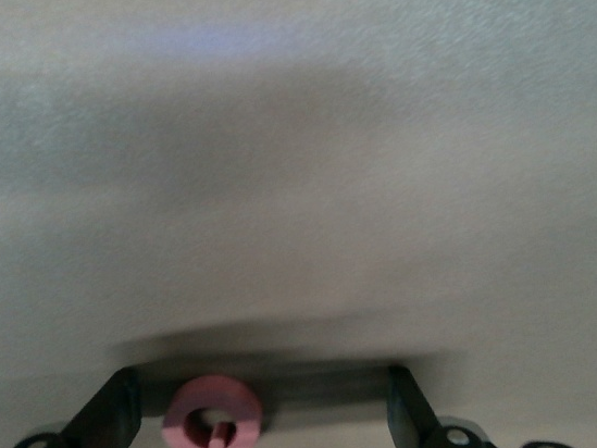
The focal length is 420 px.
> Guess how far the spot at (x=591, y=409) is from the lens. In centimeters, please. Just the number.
15.0
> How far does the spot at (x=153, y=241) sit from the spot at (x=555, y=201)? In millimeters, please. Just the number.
121
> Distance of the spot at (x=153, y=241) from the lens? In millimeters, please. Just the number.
127
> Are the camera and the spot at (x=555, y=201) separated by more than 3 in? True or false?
True.
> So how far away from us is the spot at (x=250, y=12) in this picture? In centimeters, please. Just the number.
10.8
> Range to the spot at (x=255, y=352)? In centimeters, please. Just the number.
14.0
